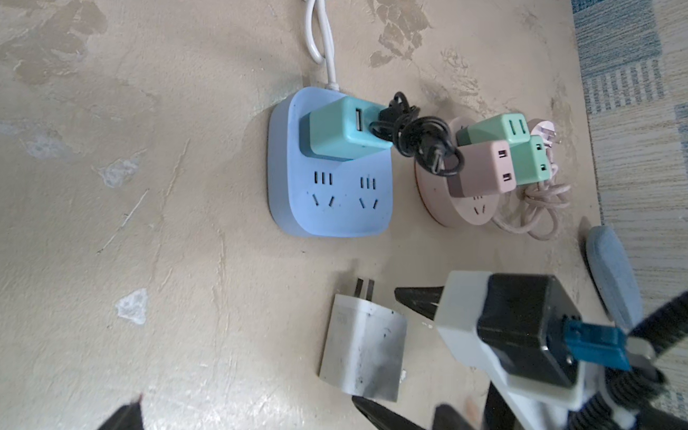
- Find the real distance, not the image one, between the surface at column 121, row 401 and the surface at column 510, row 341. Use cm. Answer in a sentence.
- From the surface at column 121, row 401 to the surface at column 510, row 341 it is 19.4 cm.
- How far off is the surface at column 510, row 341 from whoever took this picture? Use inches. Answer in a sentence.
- The surface at column 510, row 341 has a depth from the camera of 6.9 in.
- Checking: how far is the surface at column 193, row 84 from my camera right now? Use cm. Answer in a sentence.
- The distance from the camera to the surface at column 193, row 84 is 20.3 cm.
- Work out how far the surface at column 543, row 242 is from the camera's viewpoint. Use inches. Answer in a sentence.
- From the viewpoint of this photo, the surface at column 543, row 242 is 20.7 in away.
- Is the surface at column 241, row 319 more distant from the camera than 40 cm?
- nope
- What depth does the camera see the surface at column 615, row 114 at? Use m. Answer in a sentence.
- The surface at column 615, row 114 lies at roughly 0.706 m from the camera.
